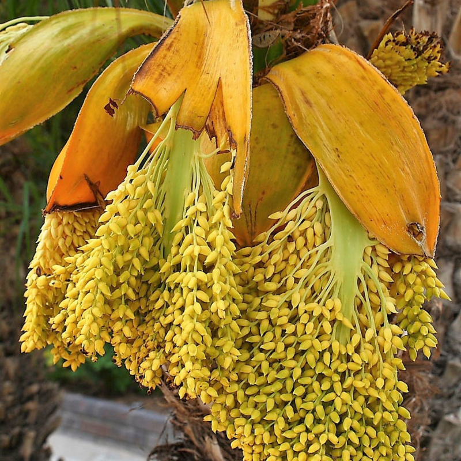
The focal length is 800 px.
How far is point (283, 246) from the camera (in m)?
0.721
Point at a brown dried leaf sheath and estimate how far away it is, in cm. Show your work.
Position in the image: (365, 143)
Opposite edges: (305, 53), (433, 254)
Apparent span = √((433 − 305)² + (254 − 53)²) = 238 px
Real span ≈ 21.4 cm
Distance = focal length × real span ÷ apparent span = 800 × 21.4 ÷ 238 = 71.9 cm
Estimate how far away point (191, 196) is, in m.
0.681
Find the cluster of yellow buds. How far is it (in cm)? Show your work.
Position in the image: (54, 280)
Opposite edges: (41, 347), (67, 212)
Apparent span = √((67 − 41)² + (347 − 212)²) = 137 px
Real span ≈ 13.4 cm
Distance = focal length × real span ÷ apparent span = 800 × 13.4 ÷ 137 = 78.2 cm
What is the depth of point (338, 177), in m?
0.707
